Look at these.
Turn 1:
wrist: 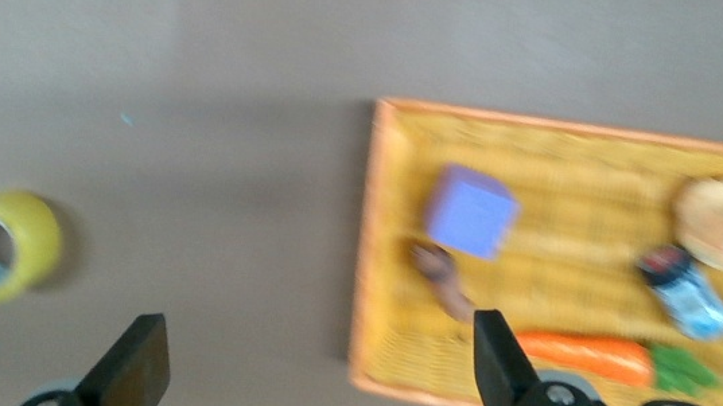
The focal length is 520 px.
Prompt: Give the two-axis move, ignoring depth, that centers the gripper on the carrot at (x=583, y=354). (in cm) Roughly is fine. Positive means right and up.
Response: 24, -20

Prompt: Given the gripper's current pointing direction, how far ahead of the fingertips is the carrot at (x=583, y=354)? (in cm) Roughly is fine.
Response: 32

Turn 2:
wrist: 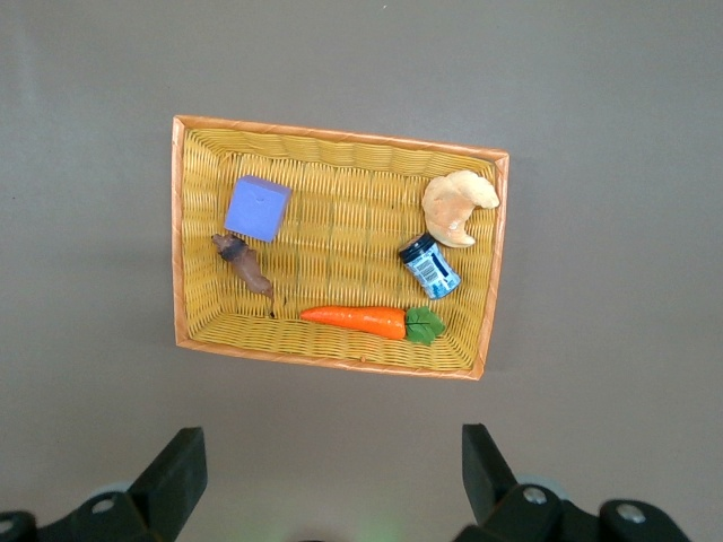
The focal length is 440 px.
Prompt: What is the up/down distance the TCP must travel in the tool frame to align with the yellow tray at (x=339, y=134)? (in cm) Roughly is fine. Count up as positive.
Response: 18

